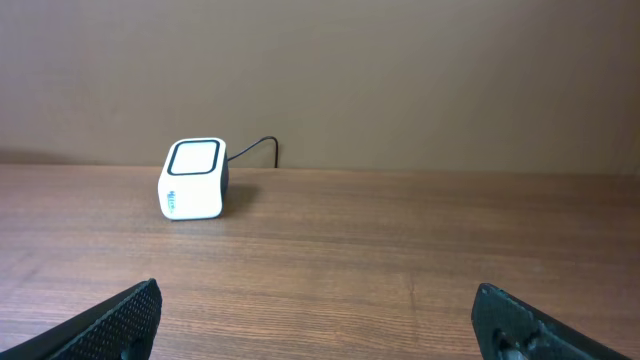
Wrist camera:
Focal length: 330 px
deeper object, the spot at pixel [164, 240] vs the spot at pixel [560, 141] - The spot at pixel [560, 141]
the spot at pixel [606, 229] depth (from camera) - 44 centimetres
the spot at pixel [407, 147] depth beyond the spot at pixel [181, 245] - 18 centimetres
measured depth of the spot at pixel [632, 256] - 39 centimetres
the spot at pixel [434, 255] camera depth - 40 centimetres
